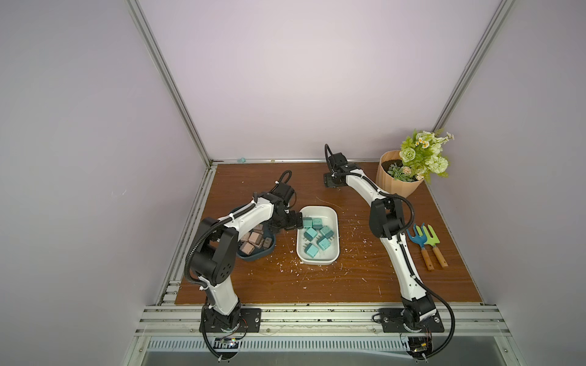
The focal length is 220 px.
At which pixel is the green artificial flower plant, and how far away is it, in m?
(421, 158), 0.863 m
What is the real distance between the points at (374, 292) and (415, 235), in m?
0.312
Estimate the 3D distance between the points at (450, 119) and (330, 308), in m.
0.969
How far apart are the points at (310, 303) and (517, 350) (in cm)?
66.2
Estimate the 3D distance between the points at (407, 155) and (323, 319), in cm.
68.3
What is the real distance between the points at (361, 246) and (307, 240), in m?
0.227
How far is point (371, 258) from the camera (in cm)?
88.7
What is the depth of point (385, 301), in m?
0.787
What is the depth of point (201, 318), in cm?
70.5
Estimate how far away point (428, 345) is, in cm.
71.7
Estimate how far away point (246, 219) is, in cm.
55.6
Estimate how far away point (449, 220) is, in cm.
103.9
